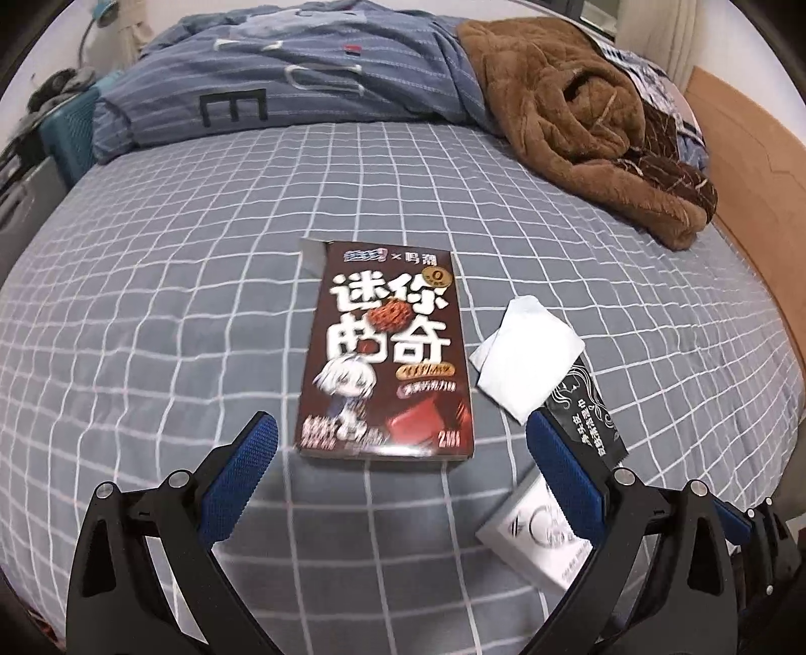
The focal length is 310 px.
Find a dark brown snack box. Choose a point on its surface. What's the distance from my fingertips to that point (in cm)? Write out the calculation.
Where the fingertips would meet: pixel (399, 411), depth ~ 13.1 cm
Dark brown snack box: pixel (386, 361), depth ~ 16.8 cm
Forward = object depth - fingertip depth = 16.8 - 13.1 = 3.7 cm
Right of the fingertips ~ -0.7 cm
Down from the fingertips ~ -1.8 cm
Distance = sqrt(forward**2 + right**2 + down**2) = sqrt(3.7**2 + (-0.7)**2 + (-1.8)**2) = 4.2 cm
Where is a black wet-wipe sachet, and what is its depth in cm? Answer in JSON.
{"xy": [587, 411], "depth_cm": 20.7}
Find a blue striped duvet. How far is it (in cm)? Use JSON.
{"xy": [303, 76], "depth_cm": 42.9}
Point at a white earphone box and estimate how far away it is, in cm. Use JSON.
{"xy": [542, 534], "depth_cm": 12.7}
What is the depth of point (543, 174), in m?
0.476
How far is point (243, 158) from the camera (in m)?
0.416
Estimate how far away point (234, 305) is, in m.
0.232
